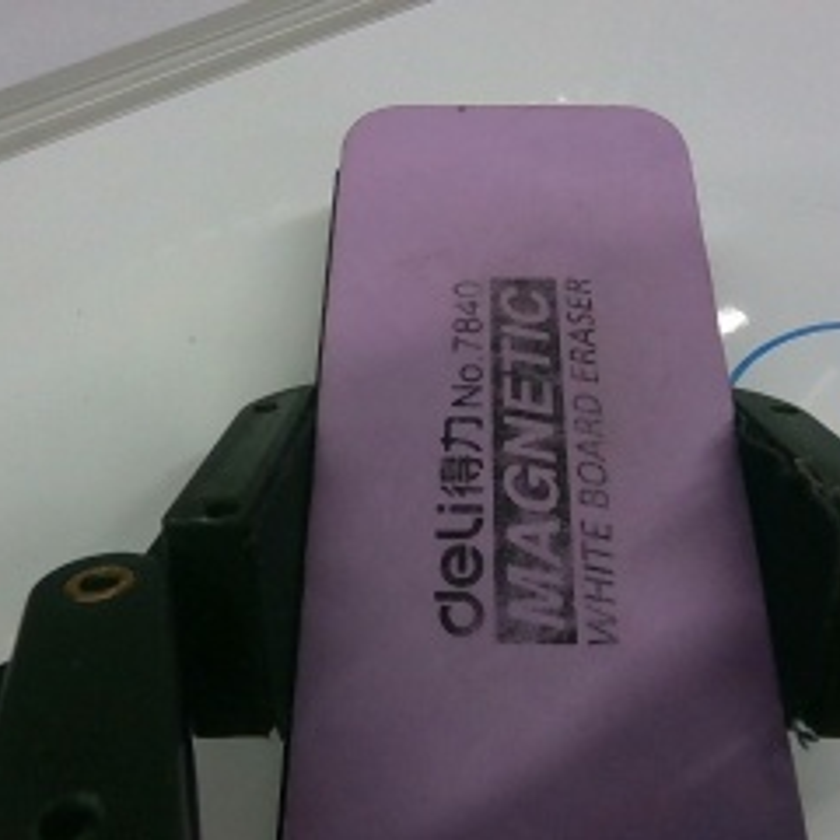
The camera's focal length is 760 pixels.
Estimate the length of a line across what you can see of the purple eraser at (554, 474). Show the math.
Real span ~ 4.5 cm
Edges: (316, 474), (740, 474)
Span in pixels = 740 - 316 = 424 px
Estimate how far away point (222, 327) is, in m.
0.132
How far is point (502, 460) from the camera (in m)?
0.081
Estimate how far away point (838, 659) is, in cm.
6.8
